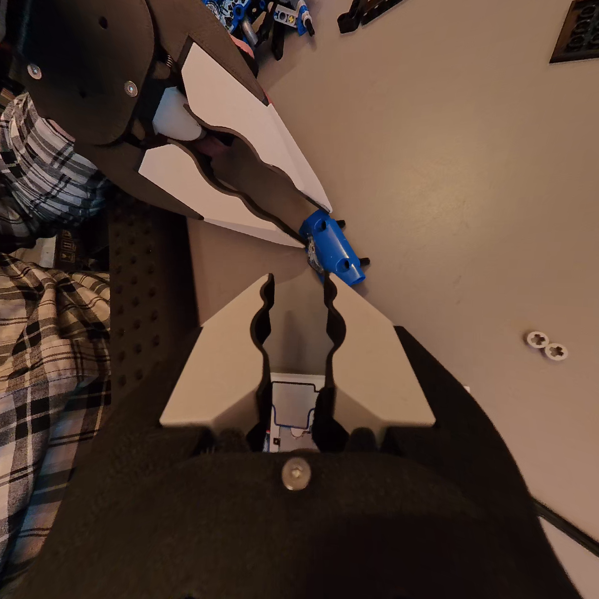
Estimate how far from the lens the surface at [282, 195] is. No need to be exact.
20 centimeters
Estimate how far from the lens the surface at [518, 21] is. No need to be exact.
14 centimeters
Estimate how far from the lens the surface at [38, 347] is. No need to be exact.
21 centimeters
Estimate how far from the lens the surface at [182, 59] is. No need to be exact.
12 centimeters
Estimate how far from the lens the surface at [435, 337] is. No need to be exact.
13 centimeters
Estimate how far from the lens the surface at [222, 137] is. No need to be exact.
16 centimeters
